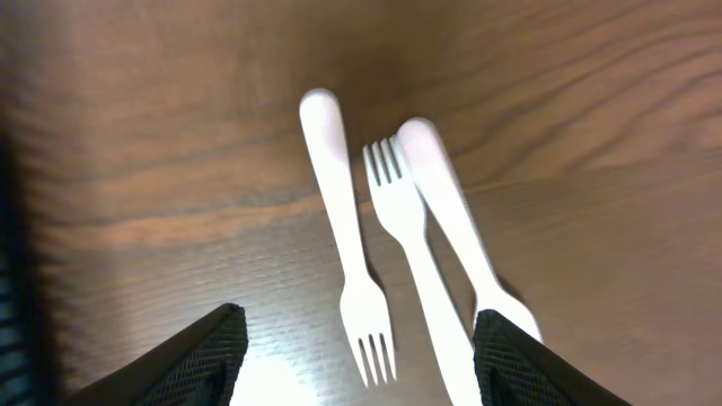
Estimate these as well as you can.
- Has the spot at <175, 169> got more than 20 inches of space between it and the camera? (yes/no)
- no
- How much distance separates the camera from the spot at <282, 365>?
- 8.1 inches
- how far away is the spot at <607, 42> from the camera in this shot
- 8.5 inches
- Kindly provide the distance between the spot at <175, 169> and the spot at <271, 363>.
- 4.7 inches
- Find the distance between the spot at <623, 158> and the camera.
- 8.5 inches
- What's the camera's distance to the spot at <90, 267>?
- 7.8 inches
